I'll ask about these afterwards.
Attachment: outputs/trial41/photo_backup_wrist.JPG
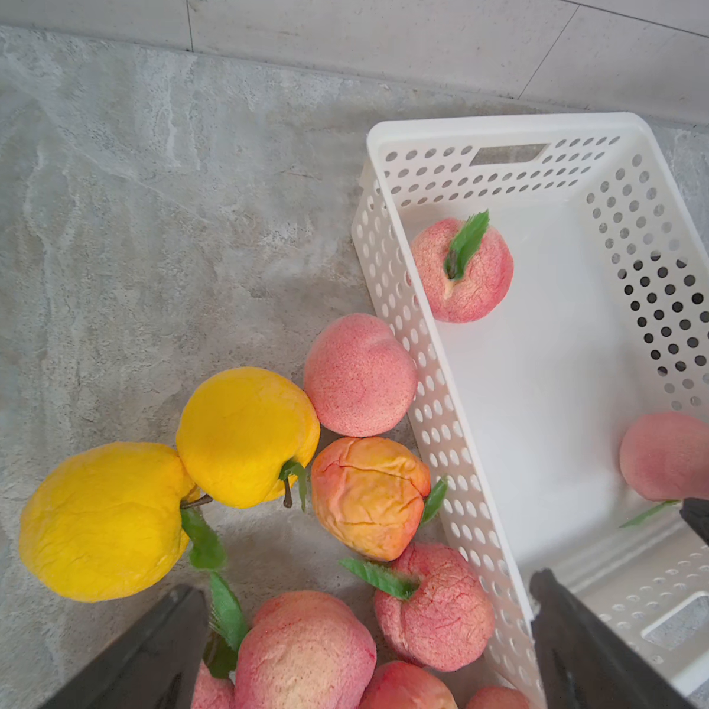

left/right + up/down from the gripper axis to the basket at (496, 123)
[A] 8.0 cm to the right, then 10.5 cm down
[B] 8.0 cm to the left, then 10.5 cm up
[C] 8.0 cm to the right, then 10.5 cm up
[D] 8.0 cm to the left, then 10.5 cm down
C
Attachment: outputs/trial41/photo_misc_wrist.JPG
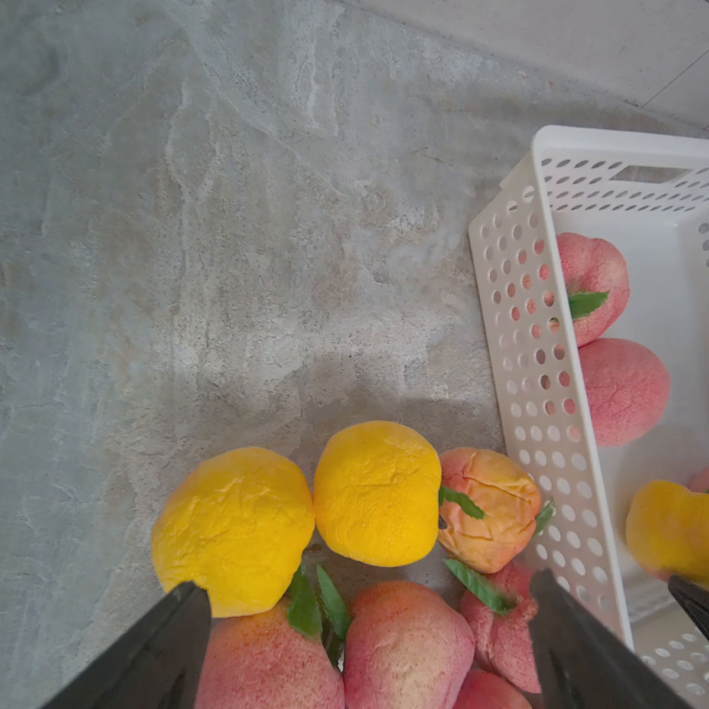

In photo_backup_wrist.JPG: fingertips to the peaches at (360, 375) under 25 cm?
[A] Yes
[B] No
A
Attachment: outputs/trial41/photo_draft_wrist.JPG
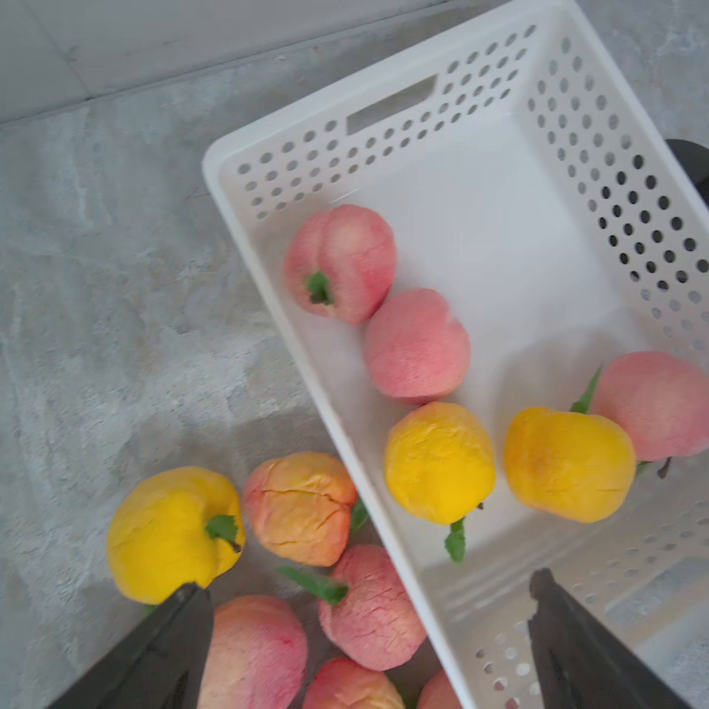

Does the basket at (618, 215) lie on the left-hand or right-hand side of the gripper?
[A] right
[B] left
A
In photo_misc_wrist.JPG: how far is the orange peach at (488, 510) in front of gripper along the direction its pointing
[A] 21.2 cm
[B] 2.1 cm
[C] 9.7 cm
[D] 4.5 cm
C
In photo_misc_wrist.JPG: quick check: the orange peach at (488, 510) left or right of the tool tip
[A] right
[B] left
A
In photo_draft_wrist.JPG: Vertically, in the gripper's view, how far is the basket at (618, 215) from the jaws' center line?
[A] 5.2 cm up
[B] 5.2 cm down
A
